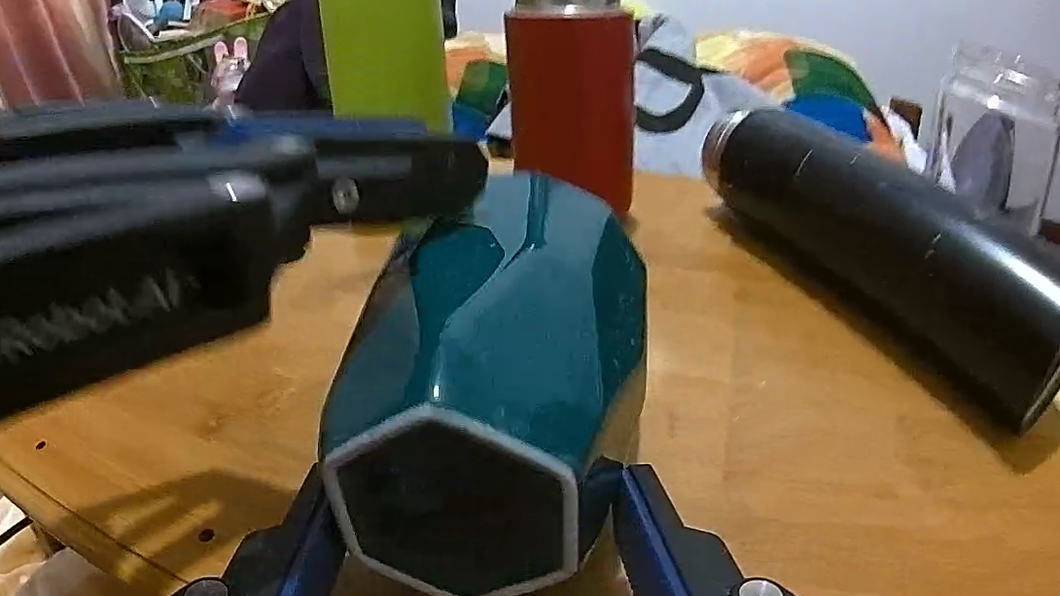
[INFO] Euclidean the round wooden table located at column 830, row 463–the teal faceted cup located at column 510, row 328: 13 centimeters
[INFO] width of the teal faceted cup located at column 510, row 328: 5 centimeters
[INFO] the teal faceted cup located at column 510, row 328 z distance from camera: 10 centimeters
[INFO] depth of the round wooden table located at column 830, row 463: 16 centimeters
